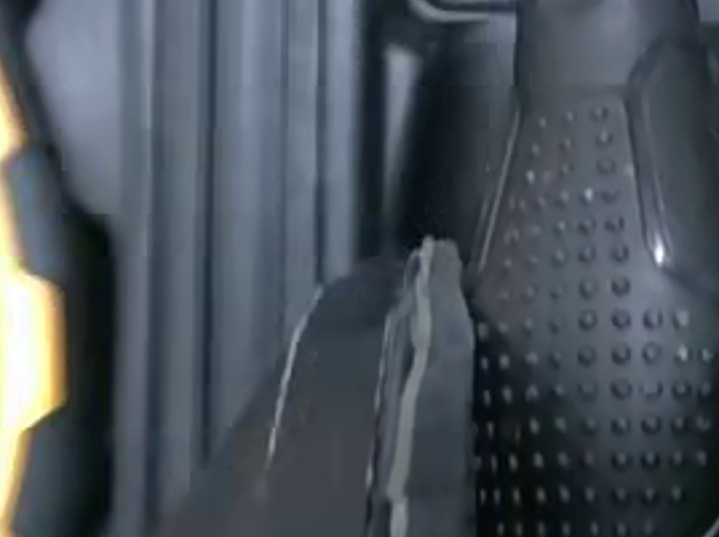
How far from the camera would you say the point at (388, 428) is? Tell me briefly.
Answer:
The point at (388, 428) sits 0.066 m from the camera.
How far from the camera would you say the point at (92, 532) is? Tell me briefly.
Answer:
The point at (92, 532) sits 0.126 m from the camera.
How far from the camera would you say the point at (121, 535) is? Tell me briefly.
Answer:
The point at (121, 535) sits 0.122 m from the camera.
